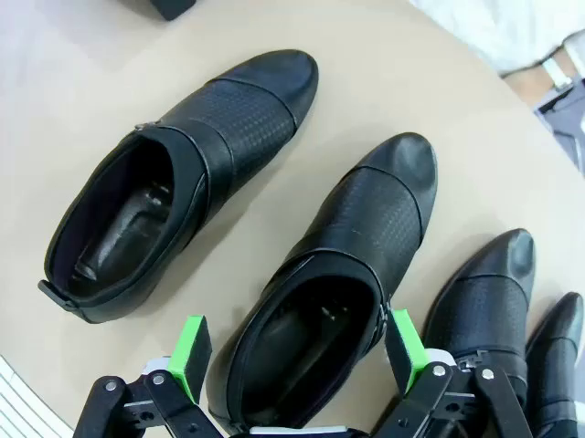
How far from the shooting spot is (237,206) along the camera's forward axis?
267mm

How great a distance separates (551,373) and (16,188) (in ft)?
1.821

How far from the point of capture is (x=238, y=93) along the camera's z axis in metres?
0.232

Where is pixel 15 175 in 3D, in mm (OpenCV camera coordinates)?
(-268, -49, 238)

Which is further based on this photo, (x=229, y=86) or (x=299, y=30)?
(x=299, y=30)

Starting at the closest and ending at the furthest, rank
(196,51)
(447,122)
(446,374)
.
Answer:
(446,374)
(196,51)
(447,122)

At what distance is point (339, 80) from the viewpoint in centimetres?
29.8

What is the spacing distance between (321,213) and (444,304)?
0.450ft

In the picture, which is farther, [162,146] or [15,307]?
[15,307]

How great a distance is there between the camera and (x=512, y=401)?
0.074 meters

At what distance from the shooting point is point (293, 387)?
18.4cm

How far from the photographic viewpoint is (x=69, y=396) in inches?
8.62

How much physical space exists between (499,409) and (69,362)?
0.301m

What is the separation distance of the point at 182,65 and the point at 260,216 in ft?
0.543

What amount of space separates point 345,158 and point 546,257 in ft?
0.883

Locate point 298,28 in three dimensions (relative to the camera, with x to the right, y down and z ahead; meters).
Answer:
(0.007, -0.205, 0.302)

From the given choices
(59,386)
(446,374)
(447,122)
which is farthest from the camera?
(447,122)

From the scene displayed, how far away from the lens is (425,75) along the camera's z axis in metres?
0.315

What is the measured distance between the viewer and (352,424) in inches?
9.92

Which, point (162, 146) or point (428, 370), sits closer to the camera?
point (428, 370)

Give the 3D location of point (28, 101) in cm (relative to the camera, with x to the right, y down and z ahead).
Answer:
(-27.4, -13.0, 25.0)

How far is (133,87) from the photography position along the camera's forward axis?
10.58 inches

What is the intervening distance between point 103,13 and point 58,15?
0.234 feet
